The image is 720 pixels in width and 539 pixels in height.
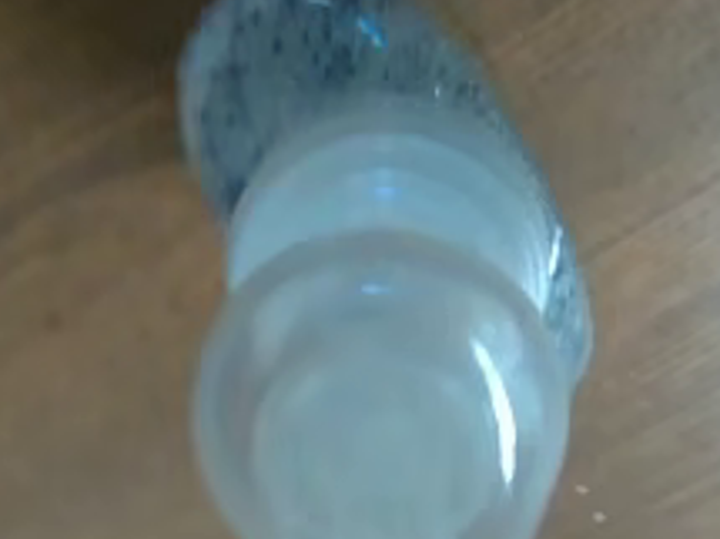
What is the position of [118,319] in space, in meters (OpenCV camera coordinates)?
(-0.060, 0.013, 0.276)

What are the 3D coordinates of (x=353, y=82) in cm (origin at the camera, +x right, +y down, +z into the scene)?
(-0.1, -2.6, 14.9)

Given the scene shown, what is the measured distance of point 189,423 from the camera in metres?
0.284

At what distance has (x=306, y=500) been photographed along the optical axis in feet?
0.357

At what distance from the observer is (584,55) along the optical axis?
0.249 metres

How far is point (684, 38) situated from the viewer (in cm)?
24.7

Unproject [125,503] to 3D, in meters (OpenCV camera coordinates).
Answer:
(-0.062, 0.062, 0.293)

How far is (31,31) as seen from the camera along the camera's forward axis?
0.832ft

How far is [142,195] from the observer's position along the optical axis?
26.5 centimetres

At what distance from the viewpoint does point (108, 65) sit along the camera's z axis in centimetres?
25.5

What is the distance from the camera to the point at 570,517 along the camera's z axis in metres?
0.288

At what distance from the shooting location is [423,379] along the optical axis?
10.6 centimetres

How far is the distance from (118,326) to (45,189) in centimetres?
3.9
